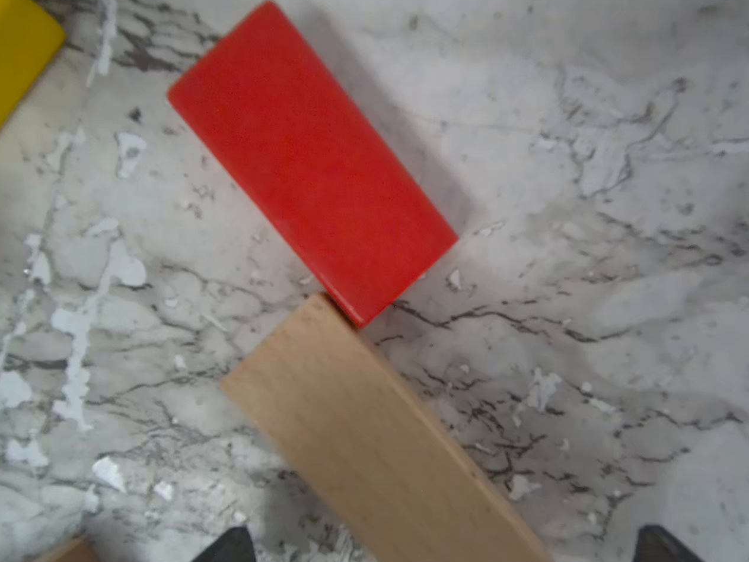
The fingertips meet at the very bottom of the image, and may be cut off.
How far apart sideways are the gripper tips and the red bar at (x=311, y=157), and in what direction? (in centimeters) 2.7 left
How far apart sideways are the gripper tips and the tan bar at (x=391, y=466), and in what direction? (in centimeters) 1.0 left
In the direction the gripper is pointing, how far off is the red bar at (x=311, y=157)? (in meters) 0.027
